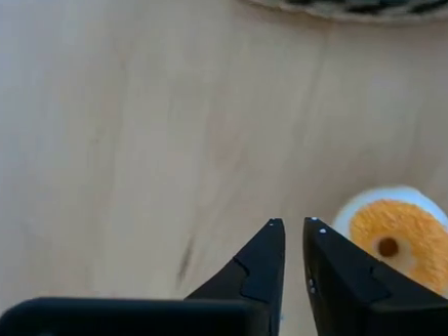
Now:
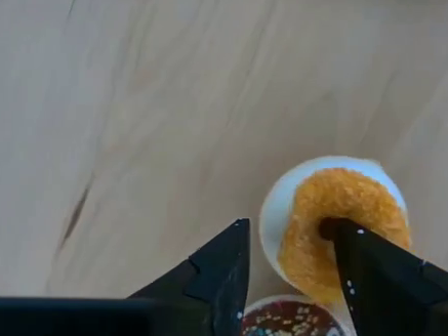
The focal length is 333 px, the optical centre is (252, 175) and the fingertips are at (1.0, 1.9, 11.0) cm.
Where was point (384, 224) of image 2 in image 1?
[427, 237]
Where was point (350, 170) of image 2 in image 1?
[388, 199]
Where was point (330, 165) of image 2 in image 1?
[372, 198]
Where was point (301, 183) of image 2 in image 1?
[352, 217]
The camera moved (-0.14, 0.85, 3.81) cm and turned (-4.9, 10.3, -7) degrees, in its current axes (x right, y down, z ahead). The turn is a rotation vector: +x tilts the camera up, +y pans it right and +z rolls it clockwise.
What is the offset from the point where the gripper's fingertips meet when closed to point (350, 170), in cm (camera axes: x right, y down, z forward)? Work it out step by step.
Same point in image 1: (388, 199)
Lens distortion: small
Without the rotation = (388, 199) rotated by (4.9, -10.3, 7) degrees = (320, 182)
Disparity in x = 320 − 350 = -30 px
Pixels from centre = 320 − 252 = 68 px
Depth = (focal length × move right − pixels from centre × move ahead) ÷ disparity = (333 × (-0.14) − 68 × 3.81) ÷ (-30) = (-46.62 − 259.08) ÷ (-30) = -305.7 ÷ (-30) = 10.2 cm
Right of the camera = (x − centre x) × depth ÷ focal length = (350 − 252) × 10.2 ÷ 333 = 3.0 cm
Down from the camera = (y − centre y) × depth ÷ focal length = (170 − 175) × 10.2 ÷ 333 = -0.2 cm
Offset = (right, down, depth) − fingertips = (3.0, -0.2, 10.2) − (1.0, 1.9, 11.0) = (2.0, -2.1, -0.8) cm
Between the fingers? no
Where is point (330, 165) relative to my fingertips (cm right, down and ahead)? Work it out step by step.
Same point in image 1: (372, 198)
Lens distortion: small
Without the rotation = (372, 198) rotated by (4.9, -10.3, 7) degrees = (306, 179)
Disparity in x = 306 − 330 = -24 px
Pixels from centre = 306 − 252 = 54 px
Depth = (focal length × move right − pixels from centre × move ahead) ÷ disparity = (333 × (-0.14) − 54 × 3.81) ÷ (-24) = (-46.62 − 205.74) ÷ (-24) = -252.36 ÷ (-24) = 10.5 cm
Right of the camera = (x − centre x) × depth ÷ focal length = (330 − 252) × 10.5 ÷ 333 = 2.5 cm
Down from the camera = (y − centre y) × depth ÷ focal length = (165 − 175) × 10.5 ÷ 333 = -0.3 cm
Offset = (right, down, depth) − fingertips = (2.5, -0.3, 10.5) − (1.0, 1.9, 11.0) = (1.5, -2.2, -0.5) cm
Between the fingers? no
